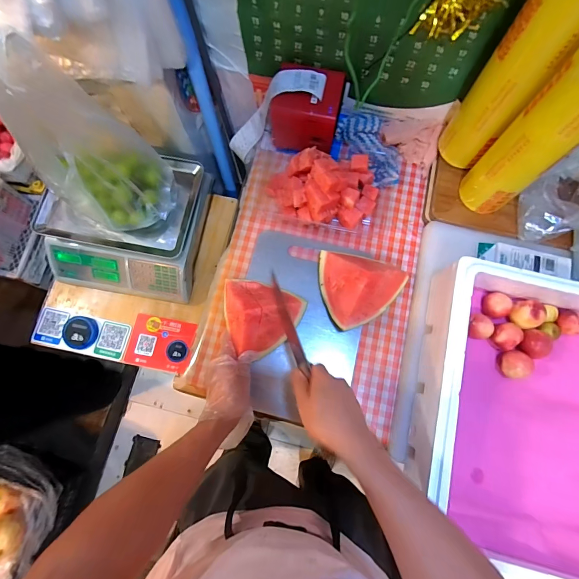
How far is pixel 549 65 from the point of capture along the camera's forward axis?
441mm

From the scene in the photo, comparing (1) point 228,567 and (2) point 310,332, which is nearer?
(1) point 228,567

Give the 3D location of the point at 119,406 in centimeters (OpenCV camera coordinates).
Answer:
(-71.1, 48.7, 137.7)

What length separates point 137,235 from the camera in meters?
0.749

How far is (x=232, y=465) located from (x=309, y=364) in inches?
12.42

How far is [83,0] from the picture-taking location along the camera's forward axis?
1.296 ft

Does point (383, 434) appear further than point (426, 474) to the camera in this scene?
Yes

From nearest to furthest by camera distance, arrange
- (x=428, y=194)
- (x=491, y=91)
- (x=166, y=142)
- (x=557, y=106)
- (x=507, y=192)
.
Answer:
(x=557, y=106)
(x=491, y=91)
(x=507, y=192)
(x=428, y=194)
(x=166, y=142)

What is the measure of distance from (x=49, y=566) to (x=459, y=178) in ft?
2.634

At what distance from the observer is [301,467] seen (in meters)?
1.130

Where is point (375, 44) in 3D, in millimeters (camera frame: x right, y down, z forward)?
(151, -430, 579)

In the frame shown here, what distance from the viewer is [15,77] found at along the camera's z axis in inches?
15.10

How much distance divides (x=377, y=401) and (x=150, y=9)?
69.7 cm

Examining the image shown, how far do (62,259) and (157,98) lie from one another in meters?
0.422

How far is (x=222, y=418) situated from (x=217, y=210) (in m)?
0.566

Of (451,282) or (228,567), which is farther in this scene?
(451,282)

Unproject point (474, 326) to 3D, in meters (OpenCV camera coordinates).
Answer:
(0.305, 0.061, 0.542)

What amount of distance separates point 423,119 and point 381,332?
45.7 cm

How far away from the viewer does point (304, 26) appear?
22.51 inches

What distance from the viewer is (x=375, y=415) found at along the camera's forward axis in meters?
0.580

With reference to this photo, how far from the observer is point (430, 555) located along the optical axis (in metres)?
0.328

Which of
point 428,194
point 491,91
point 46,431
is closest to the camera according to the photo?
point 491,91

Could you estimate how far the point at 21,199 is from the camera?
1.057 meters
